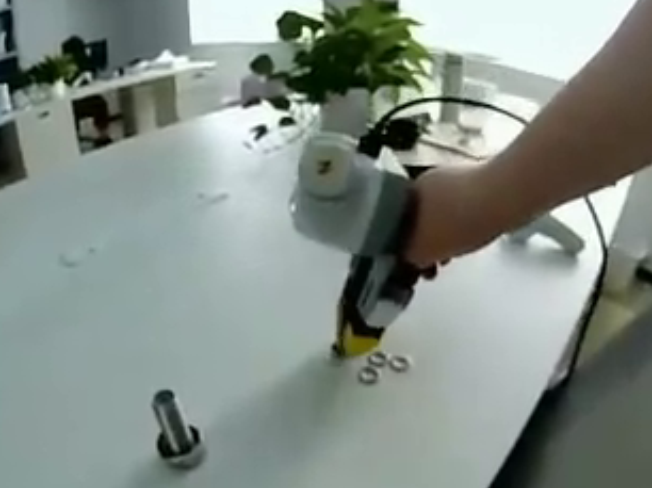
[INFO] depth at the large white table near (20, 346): 16.2 inches
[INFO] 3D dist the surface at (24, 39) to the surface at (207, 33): 93.9 inches
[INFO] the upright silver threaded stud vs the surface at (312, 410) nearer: The upright silver threaded stud
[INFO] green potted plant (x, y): (344, 52)
